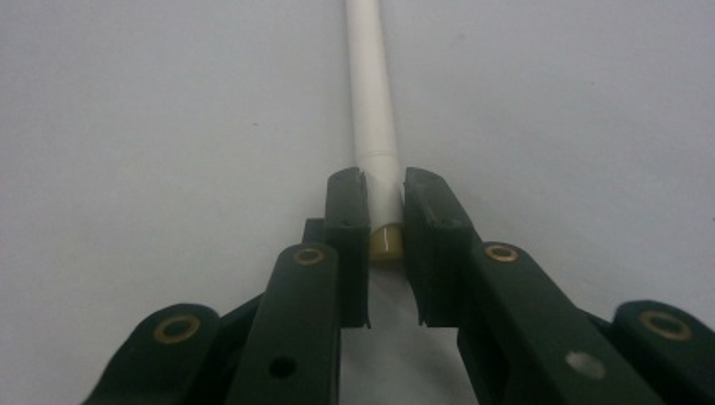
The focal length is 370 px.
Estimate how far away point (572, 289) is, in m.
0.103
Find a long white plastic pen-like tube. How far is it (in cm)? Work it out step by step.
Location: (373, 122)
Edges: (354, 131), (392, 126)
Span in pixels = √((392 - 354)² + (131 - 126)²) = 38 px
Physical span ≈ 1.2 cm
Distance from the camera = focal length · physical span / span in pixels = 370 · 1.2 / 38 = 11.7 cm
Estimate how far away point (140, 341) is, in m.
0.054
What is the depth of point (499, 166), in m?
0.117
